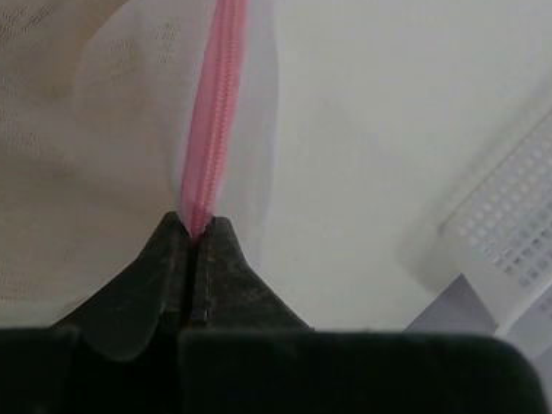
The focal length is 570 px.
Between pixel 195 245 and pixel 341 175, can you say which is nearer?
pixel 195 245

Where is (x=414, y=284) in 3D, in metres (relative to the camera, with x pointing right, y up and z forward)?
(0.142, -0.080, 0.616)

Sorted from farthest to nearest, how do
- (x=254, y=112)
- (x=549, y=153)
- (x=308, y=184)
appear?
(x=549, y=153) > (x=308, y=184) > (x=254, y=112)

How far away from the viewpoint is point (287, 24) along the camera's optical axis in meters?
0.266

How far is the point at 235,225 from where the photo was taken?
0.346 m

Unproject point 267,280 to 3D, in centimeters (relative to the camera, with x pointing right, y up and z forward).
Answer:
(-0.7, -5.2, 41.8)

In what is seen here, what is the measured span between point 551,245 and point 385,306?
18.3 centimetres

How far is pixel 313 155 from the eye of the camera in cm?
35.0

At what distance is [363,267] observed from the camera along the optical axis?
0.505 metres

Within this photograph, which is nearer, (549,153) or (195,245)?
(195,245)

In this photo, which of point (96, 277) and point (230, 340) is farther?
point (96, 277)

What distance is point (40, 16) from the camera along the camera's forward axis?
0.631 ft

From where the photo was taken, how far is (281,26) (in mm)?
265

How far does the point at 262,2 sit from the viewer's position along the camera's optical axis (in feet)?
0.804

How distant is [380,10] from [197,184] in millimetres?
205

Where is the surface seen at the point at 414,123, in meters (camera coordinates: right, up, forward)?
(0.094, 0.058, 0.398)

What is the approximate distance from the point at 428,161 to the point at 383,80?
0.412 ft

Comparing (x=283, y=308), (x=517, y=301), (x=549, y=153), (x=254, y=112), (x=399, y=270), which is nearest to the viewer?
(x=283, y=308)

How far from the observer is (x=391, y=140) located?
15.58 inches

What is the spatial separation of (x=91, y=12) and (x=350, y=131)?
19.4 centimetres

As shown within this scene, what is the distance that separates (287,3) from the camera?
25.8 cm

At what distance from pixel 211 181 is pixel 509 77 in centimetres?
36.6

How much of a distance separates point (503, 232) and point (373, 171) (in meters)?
0.166
